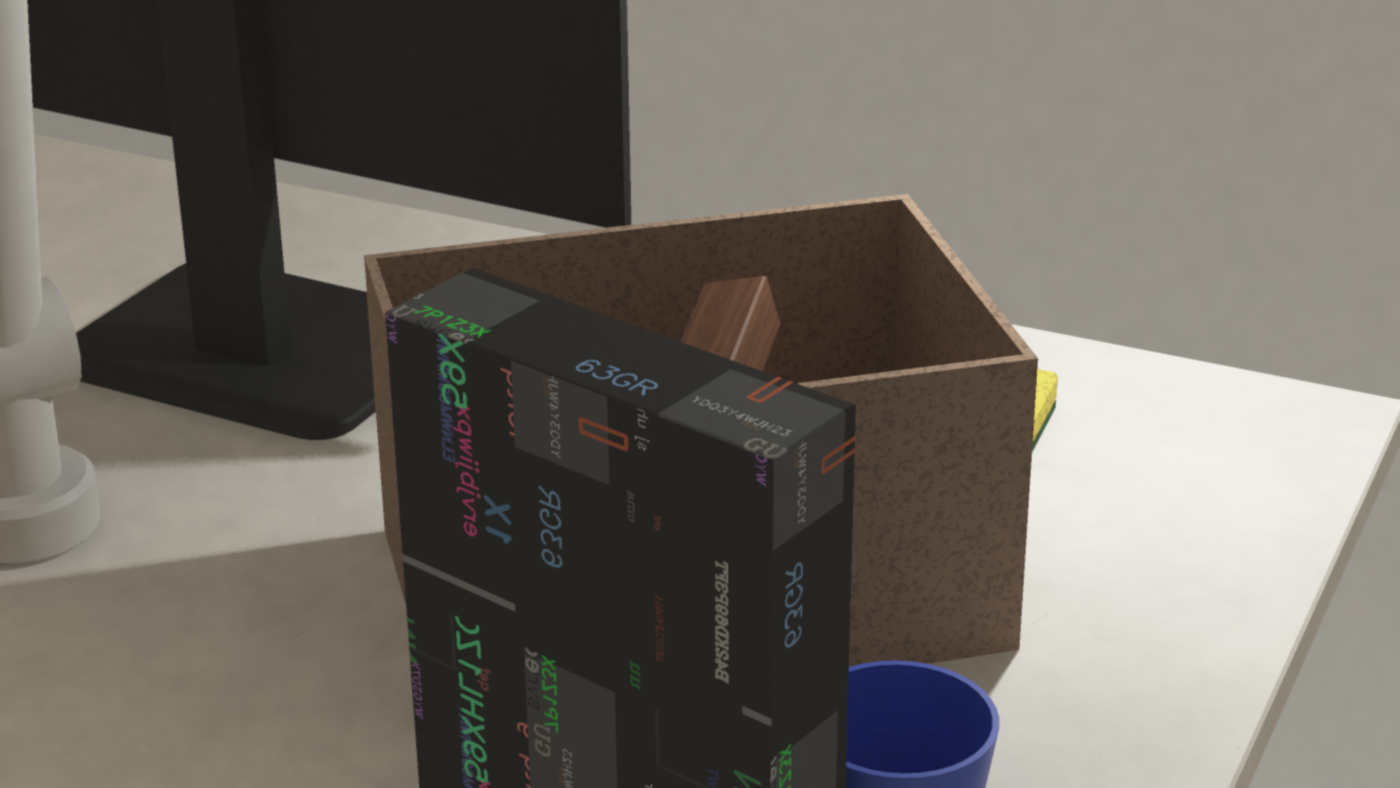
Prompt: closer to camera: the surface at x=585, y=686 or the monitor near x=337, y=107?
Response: The surface at x=585, y=686.

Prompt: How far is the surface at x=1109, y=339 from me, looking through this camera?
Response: 348.2 cm.

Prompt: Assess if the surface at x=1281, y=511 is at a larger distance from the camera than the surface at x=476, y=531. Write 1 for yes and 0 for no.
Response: 1

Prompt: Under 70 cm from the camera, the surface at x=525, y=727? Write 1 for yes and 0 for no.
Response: 0

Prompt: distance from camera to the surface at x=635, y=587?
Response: 103.6 cm.

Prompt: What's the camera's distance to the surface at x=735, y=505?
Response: 98.1 cm.

